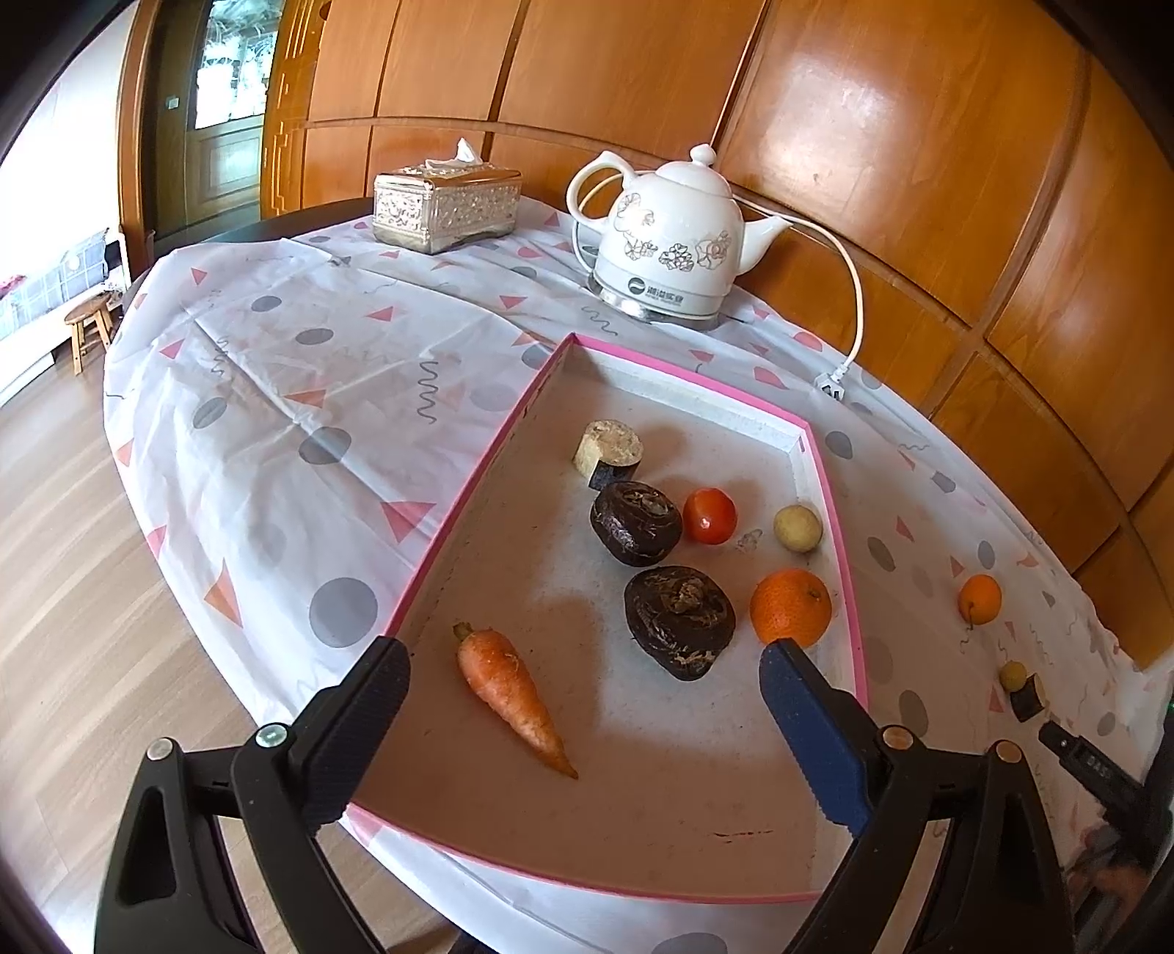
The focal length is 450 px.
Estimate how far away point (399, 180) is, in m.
0.38
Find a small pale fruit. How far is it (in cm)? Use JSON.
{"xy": [797, 525], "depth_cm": 23.0}
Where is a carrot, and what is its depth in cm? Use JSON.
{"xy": [491, 664], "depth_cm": 14.0}
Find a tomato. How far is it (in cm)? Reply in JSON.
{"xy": [711, 514], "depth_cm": 21.3}
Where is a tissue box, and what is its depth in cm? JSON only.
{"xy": [430, 207], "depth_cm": 39.3}
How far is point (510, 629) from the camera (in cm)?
17.1
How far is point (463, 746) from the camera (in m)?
0.14
